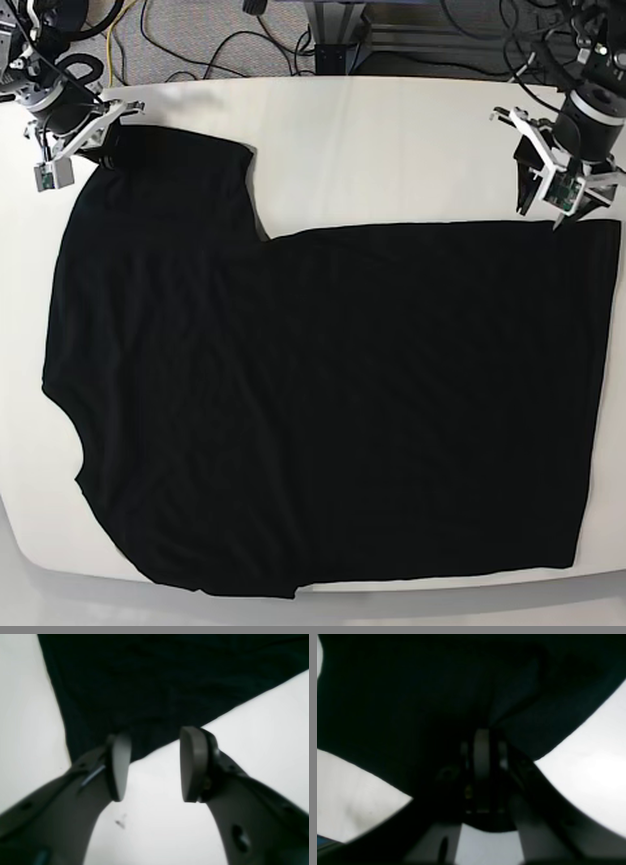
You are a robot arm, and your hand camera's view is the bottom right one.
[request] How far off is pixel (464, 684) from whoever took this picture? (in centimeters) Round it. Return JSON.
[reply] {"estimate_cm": 16}
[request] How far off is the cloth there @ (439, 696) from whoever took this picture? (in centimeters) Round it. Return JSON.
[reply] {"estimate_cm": 16}
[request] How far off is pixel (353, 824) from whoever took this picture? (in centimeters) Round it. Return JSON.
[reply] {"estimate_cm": 20}
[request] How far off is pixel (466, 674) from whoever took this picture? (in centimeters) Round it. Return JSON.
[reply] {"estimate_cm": 16}
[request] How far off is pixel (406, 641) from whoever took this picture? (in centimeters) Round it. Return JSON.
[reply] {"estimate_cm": 16}
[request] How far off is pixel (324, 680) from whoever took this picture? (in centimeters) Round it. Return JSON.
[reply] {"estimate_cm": 18}
